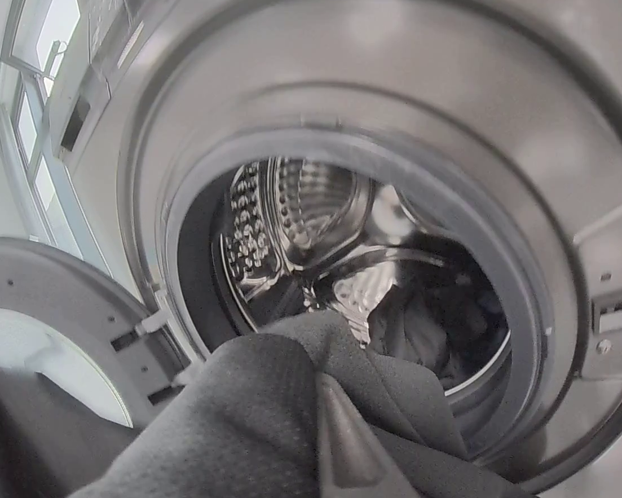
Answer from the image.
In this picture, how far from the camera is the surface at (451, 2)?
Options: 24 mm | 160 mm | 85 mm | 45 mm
85 mm

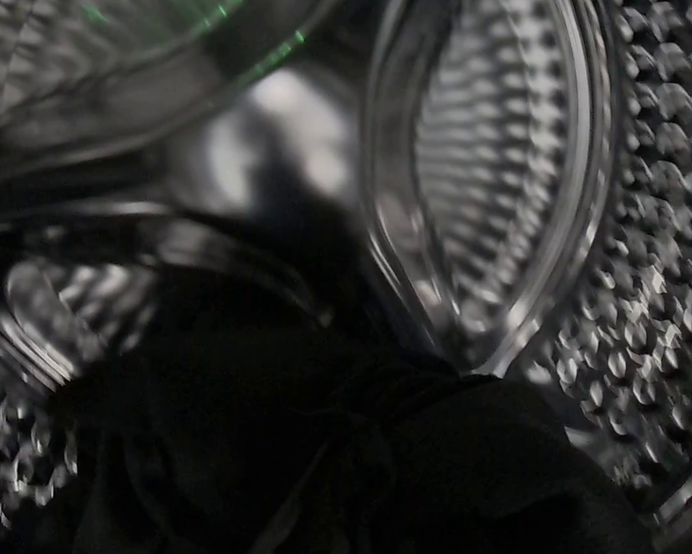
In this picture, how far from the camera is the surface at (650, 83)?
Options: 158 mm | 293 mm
158 mm

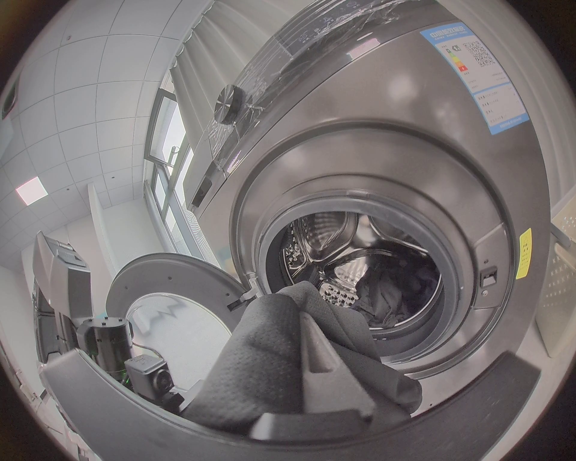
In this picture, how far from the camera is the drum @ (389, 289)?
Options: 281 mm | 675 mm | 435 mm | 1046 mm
281 mm

